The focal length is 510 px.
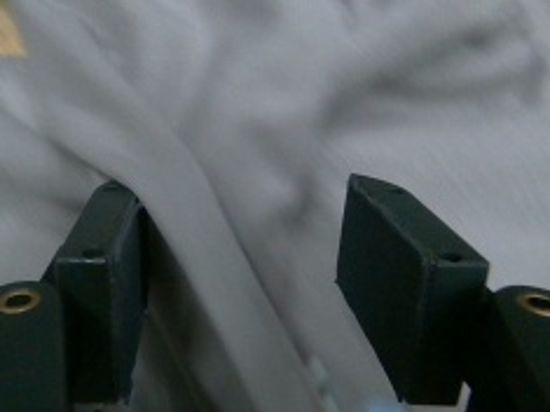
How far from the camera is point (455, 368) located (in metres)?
0.08

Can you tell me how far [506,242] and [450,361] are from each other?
3.19 inches

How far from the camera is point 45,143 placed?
107 mm

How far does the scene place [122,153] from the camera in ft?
0.35

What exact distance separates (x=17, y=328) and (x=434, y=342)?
2.19 inches

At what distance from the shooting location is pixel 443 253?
7.5cm

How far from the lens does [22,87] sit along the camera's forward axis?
115 millimetres

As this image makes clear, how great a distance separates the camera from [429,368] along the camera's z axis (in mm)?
76

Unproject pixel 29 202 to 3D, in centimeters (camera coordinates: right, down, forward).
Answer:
(-5.1, -0.1, 9.9)

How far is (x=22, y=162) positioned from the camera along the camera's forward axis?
4.07 inches

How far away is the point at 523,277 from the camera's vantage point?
14.5cm

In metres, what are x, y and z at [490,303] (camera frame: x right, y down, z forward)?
(0.029, 0.013, 0.074)

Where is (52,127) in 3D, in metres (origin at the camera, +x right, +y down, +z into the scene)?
(-0.051, -0.018, 0.110)

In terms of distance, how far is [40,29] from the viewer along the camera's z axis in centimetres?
12.6
